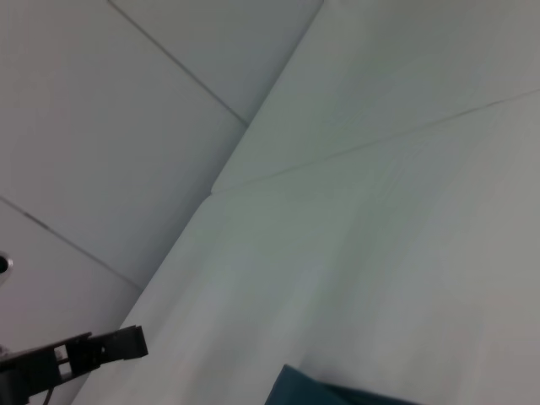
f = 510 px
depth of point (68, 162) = 88 cm
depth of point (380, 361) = 37 cm
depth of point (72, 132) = 89 cm
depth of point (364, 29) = 84 cm
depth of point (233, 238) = 72 cm
